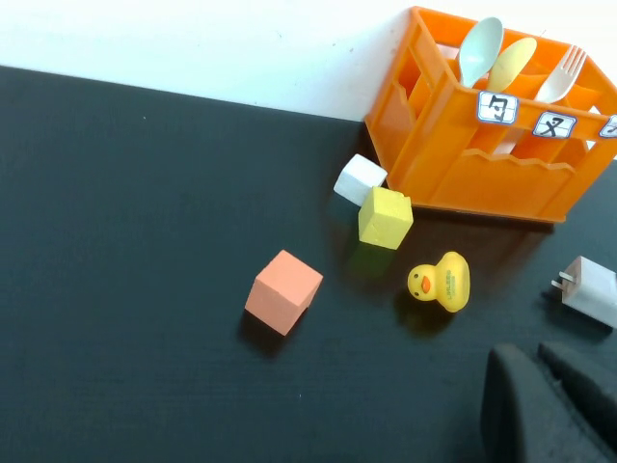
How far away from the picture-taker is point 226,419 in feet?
1.21

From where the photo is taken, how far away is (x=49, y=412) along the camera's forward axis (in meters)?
0.34

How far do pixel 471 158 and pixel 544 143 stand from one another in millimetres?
75

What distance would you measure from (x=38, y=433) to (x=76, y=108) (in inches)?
12.31

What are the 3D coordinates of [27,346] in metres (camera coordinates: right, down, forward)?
(-0.170, 0.066, 0.361)

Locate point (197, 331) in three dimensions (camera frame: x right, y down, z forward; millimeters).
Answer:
(-75, 64, 407)

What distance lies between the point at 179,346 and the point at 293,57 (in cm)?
33.8

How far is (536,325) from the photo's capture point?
1.719ft

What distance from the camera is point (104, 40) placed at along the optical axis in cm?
54.7

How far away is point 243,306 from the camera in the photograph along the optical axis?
0.43 m

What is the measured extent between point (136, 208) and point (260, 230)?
10.3 centimetres

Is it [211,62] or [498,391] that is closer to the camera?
[498,391]

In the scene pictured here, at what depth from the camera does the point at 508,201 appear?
602 mm

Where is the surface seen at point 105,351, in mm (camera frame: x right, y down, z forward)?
(-127, 72, 375)

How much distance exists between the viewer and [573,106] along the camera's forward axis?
620 millimetres

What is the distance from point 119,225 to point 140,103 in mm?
169

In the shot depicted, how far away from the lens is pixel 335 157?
611 mm

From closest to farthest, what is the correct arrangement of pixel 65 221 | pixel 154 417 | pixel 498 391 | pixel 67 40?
pixel 498 391 → pixel 154 417 → pixel 65 221 → pixel 67 40

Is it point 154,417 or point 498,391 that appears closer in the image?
point 498,391

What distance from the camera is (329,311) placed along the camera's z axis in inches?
18.04

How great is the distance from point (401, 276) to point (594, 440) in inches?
17.20

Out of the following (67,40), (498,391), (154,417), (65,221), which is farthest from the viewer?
(67,40)

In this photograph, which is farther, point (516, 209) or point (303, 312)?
point (516, 209)
